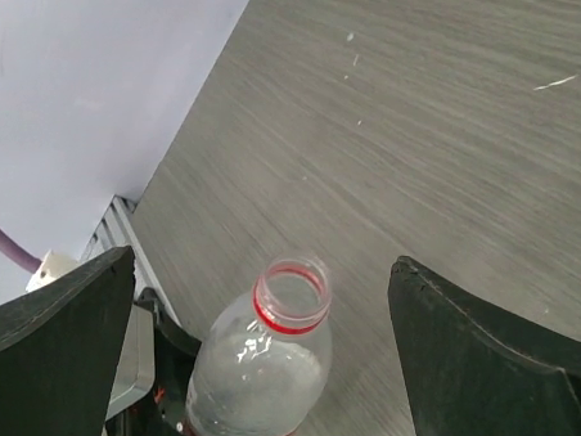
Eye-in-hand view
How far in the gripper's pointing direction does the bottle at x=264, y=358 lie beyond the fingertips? 0.4 inches
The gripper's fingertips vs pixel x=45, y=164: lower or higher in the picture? Lower
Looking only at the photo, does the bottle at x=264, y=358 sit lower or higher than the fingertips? Lower
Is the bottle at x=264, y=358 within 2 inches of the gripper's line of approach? No
